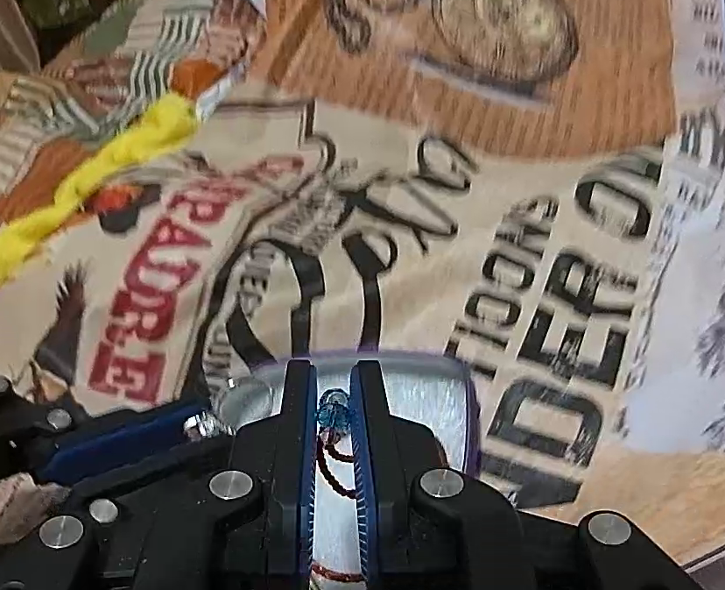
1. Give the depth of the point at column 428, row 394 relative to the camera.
7.3 inches
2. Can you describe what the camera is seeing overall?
A black gripper with blue-lined jaws reaches over a surface covered in printed fabric with large lettering and vintage-style pictures. Between the jaws is a small blue, shiny item near a dark red cord, above a pale, shiny surface with a purple edge. A fuzzy yellow strand lies off to the left.
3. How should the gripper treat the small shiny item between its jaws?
Close on it gently and lift slowly, so the thin cord near it doesn't snag.
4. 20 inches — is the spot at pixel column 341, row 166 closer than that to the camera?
yes
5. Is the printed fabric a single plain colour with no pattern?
No, it is covered in printed words and pictures.
